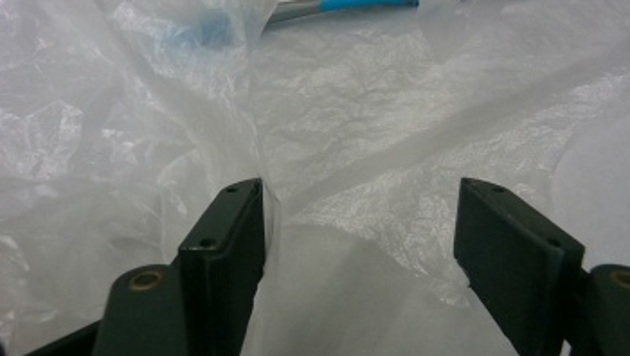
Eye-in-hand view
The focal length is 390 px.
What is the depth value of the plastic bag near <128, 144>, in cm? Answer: 16.8 centimeters
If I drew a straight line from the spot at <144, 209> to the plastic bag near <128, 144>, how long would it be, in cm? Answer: 3.5 centimeters
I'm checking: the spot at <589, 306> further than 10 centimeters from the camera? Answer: no
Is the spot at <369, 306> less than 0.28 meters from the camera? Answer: yes
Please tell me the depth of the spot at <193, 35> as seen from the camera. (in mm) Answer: 193 millimeters
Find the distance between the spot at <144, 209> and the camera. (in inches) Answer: 5.9 inches
